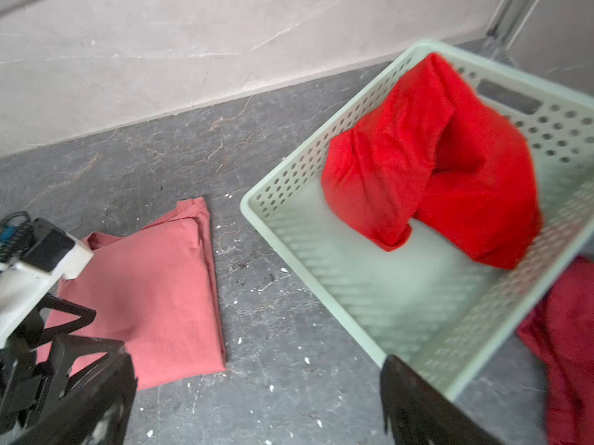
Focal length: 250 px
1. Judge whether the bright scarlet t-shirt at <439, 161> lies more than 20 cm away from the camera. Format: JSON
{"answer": true}
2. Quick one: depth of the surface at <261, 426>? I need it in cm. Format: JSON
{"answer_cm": 27.6}
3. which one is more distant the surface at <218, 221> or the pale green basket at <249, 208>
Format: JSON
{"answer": "surface at <218, 221>"}
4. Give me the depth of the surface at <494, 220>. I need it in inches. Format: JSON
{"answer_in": 12.5}
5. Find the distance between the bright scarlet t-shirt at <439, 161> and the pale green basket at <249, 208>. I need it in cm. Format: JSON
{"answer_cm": 21.8}
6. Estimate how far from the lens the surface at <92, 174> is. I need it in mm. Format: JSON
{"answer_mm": 448}
